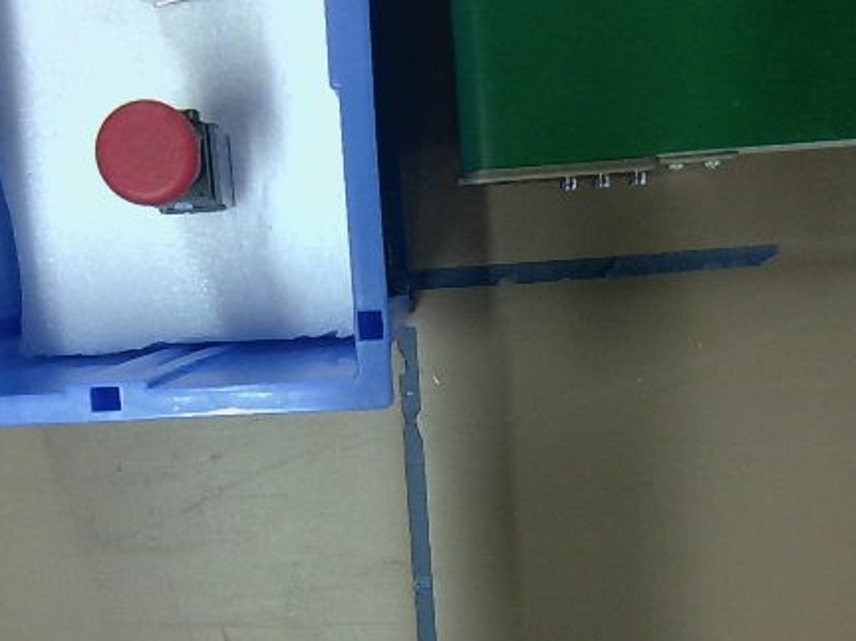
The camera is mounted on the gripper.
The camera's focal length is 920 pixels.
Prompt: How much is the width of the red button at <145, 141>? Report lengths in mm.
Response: 39 millimeters.

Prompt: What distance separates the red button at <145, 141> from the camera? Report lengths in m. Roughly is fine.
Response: 0.35 meters.

